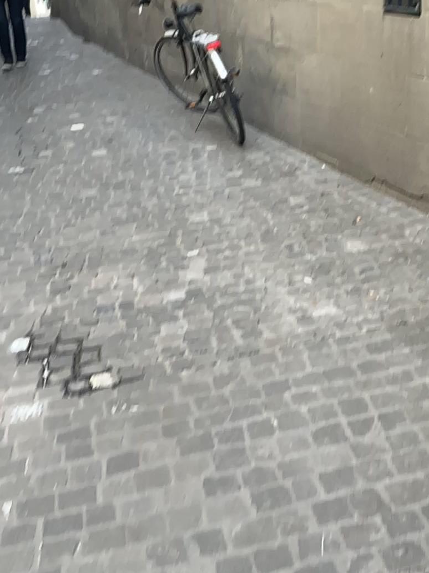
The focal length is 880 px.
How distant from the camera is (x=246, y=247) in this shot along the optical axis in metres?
4.17

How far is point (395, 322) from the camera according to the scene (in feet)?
10.7

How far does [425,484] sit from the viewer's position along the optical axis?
7.75 feet

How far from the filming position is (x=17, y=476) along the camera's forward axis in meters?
2.68

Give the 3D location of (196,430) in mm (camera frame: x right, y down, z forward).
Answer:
(-53, 437, 2757)

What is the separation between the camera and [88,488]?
256cm

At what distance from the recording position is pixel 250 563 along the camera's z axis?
219 cm

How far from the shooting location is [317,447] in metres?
2.59

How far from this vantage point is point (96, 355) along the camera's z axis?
131 inches

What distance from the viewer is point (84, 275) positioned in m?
4.07

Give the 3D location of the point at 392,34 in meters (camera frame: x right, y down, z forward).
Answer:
(0.88, -1.24, 4.25)

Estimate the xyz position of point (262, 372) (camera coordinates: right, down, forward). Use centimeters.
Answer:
(17, 29, 304)
